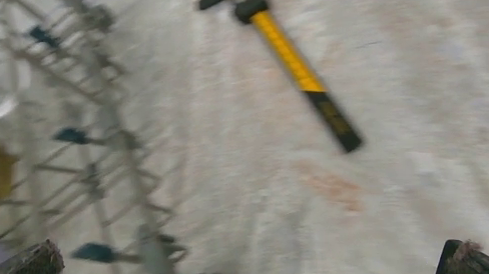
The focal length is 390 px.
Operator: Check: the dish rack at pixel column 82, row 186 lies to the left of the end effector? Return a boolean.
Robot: True
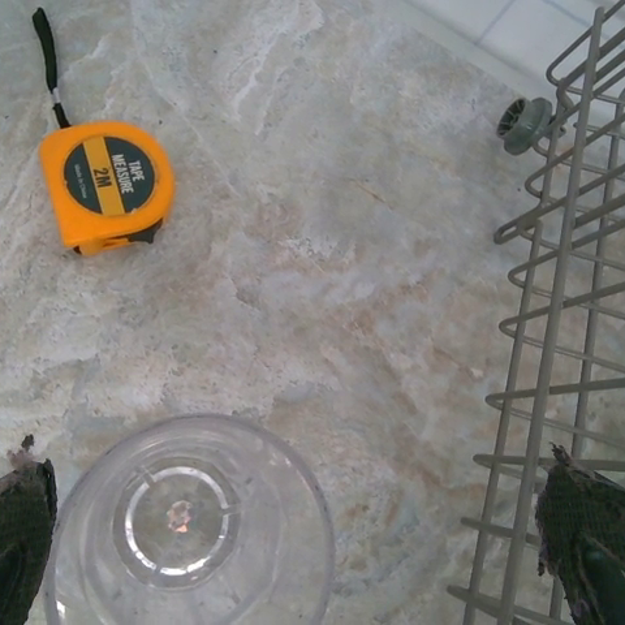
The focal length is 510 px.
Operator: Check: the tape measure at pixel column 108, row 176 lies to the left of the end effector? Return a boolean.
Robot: True
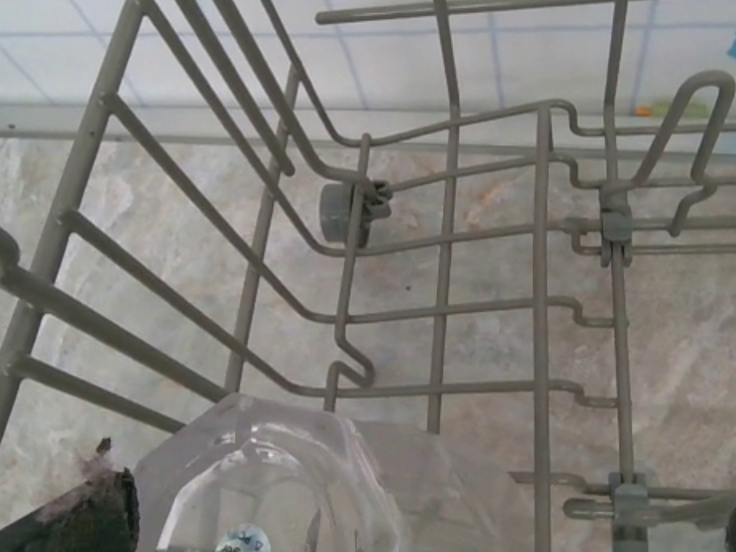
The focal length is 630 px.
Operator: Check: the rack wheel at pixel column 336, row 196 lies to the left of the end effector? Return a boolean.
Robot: True
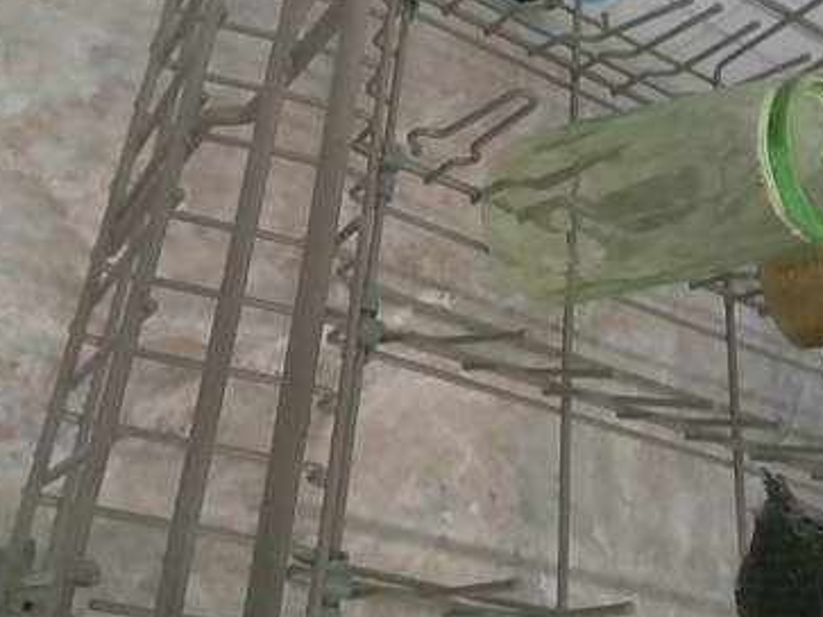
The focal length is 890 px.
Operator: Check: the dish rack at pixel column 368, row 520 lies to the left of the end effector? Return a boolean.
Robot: False
